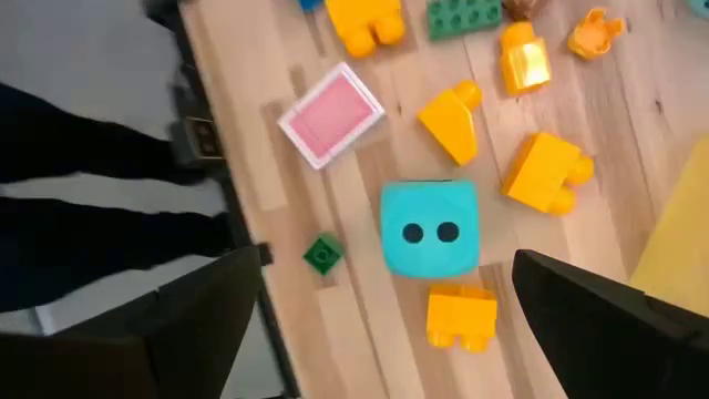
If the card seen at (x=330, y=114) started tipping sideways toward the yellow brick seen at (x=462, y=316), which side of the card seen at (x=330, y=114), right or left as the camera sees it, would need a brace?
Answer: right
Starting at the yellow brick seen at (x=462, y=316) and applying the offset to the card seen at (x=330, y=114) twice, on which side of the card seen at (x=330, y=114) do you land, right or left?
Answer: left
